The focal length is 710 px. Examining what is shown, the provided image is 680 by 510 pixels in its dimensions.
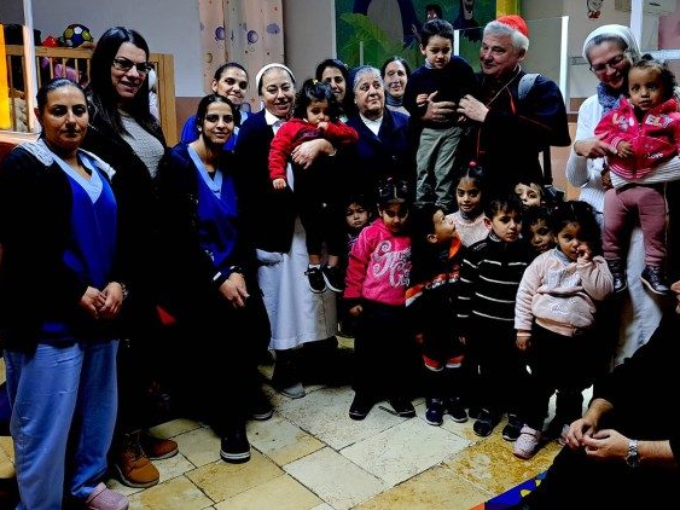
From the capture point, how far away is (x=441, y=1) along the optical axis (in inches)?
339

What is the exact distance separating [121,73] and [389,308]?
1.56 metres

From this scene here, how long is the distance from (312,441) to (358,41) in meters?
5.93

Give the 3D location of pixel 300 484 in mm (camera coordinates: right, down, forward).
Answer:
(-160, 922, 2863)

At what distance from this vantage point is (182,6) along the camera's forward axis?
7.30 m

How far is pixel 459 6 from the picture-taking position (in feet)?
28.9

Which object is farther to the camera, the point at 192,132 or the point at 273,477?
the point at 192,132

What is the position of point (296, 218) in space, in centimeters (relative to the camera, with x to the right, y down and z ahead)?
(-21, -18, 344)

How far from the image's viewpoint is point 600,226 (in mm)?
2952

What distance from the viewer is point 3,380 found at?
13.0ft

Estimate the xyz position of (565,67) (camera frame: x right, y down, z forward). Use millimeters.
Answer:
(1995, -1659, 6231)

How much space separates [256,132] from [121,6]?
14.4 feet

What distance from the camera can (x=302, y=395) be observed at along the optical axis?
3.69 m

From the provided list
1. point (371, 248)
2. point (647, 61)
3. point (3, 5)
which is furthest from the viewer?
point (3, 5)

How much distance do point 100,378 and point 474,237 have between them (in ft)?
5.52

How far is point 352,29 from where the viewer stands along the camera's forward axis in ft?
26.6

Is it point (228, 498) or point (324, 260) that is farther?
point (324, 260)

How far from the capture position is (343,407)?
3.56m

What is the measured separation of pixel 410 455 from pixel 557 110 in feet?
5.37

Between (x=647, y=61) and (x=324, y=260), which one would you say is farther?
(x=324, y=260)

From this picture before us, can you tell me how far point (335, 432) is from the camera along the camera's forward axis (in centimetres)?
331

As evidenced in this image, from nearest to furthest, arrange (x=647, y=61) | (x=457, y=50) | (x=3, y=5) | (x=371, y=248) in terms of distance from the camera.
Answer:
(x=647, y=61) → (x=371, y=248) → (x=3, y=5) → (x=457, y=50)

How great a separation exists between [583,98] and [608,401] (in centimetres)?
520
